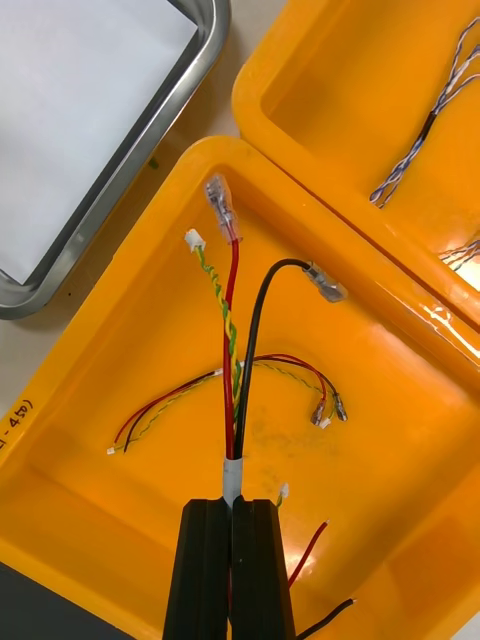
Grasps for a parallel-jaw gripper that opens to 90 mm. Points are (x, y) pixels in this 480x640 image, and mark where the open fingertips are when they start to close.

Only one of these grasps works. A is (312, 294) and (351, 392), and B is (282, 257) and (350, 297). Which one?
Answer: B

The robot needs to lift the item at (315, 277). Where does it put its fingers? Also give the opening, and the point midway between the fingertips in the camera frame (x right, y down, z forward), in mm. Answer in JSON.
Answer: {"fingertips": [[297, 301], [333, 258]], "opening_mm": 32, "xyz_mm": [48, -23, 228]}

